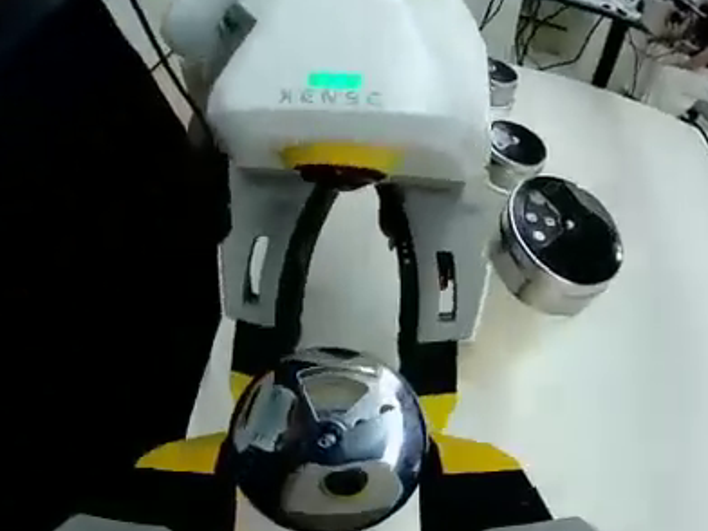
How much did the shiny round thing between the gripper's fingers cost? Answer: Can't tell from the photo
Checking: how far is the polished steel cap at (327,441) from my camera right now? I need it in m. Tell me briefly. Answer: Roughly 0.09 m from the viewpoint.
i need the depth for pixel (553,112)
I need it in m. Tell me briefly. Answer: 0.37 m, roughly.
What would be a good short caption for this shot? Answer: Robot gripper holding a shiny metal object
Hey, which is nearer the camera, pixel (457,22) or pixel (553,266)? Tell me briefly. Answer: The nearer one is pixel (457,22).
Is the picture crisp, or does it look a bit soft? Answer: A bit soft and grainy
Compare the depth of pixel (362,44) and pixel (524,223); which is closer to the camera? Tell me briefly. Answer: Closer: pixel (362,44)
